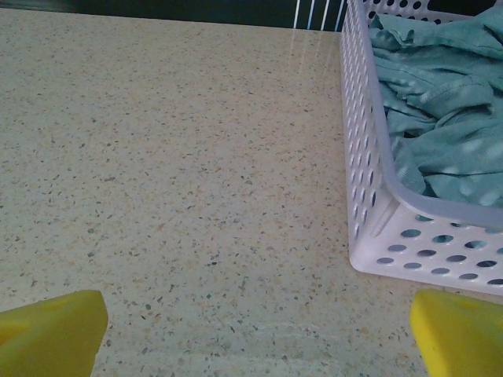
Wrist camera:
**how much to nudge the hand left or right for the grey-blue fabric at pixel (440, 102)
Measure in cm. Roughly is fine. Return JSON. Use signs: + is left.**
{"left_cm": -15}

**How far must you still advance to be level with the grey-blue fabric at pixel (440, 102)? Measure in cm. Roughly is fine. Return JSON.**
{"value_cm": 19}

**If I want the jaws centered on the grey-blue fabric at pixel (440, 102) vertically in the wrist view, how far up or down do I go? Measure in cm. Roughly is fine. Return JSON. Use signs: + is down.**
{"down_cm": -3}

